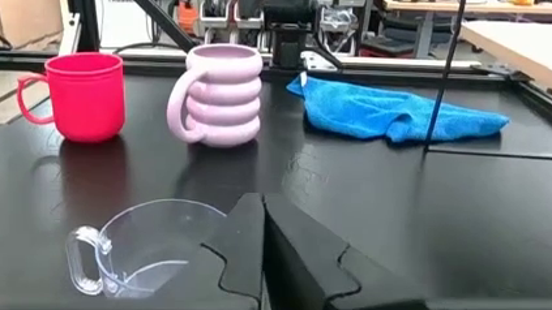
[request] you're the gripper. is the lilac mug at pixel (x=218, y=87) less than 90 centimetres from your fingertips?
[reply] Yes
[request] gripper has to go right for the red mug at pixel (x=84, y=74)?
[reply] No
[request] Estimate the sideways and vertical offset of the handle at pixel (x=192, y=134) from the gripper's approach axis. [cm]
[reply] 4.0 to the left and 10.4 down
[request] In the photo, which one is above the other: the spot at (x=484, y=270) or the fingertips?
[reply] The fingertips
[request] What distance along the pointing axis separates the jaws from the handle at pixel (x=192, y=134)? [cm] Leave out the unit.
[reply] 33.4
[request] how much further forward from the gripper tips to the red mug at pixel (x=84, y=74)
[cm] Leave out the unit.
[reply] 35.0
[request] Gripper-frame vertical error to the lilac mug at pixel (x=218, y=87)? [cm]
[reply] 5.5 down
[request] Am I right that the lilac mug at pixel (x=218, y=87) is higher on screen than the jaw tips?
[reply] Yes
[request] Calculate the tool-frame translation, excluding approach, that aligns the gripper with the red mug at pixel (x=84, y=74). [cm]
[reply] 15.7 to the left and 4.1 down
